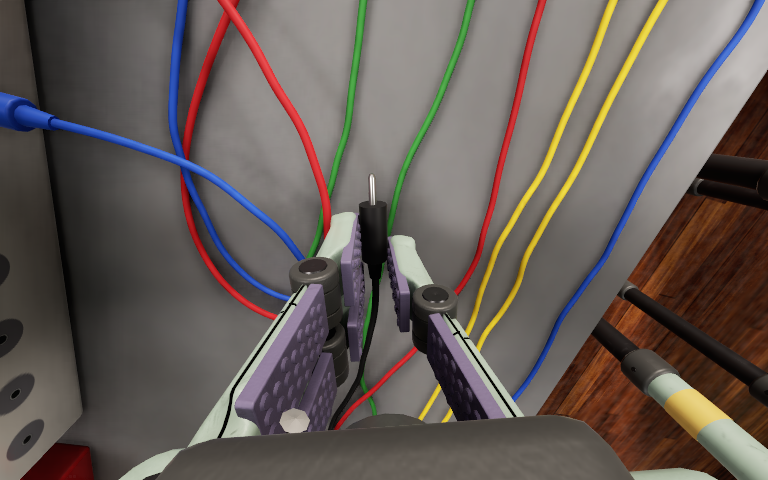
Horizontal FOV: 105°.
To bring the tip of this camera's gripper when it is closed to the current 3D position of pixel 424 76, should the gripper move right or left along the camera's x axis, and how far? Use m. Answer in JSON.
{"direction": "right", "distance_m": 0.025}

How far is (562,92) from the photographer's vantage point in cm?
15.8

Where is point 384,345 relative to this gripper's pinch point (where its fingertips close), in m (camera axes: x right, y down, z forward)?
(0.004, 0.064, 0.087)

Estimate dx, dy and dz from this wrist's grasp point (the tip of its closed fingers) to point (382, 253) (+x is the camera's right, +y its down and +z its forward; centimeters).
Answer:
(0.3, -0.8, 0.6)

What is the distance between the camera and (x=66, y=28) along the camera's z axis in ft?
0.450

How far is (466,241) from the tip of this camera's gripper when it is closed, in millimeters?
82

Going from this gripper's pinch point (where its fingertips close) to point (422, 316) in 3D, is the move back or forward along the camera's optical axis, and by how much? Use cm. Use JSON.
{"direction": "back", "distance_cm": 3.8}

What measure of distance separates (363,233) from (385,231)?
10 mm

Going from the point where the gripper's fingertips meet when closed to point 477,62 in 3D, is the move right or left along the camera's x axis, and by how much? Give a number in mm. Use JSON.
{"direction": "right", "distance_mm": 51}

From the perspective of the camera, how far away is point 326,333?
88mm

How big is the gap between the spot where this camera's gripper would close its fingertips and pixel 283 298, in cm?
9.1

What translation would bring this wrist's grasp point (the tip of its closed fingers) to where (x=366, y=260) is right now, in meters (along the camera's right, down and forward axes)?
(-0.005, -0.004, 0.008)

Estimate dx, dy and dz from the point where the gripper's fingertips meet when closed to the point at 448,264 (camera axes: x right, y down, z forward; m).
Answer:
(0.046, 0.002, 0.063)

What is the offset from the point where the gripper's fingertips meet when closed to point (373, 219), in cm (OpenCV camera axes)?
(-0.1, -2.3, -0.2)

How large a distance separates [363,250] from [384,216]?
2.0 centimetres

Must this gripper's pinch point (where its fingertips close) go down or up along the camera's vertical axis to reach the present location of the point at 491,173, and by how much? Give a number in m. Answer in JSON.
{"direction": "up", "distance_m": 0.053}

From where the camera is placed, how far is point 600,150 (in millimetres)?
171

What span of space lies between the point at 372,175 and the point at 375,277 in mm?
50

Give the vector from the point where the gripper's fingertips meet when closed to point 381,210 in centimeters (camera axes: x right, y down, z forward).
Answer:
(0.3, -2.7, -0.2)

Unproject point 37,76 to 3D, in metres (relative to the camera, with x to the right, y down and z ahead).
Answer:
(-0.169, -0.080, 0.144)
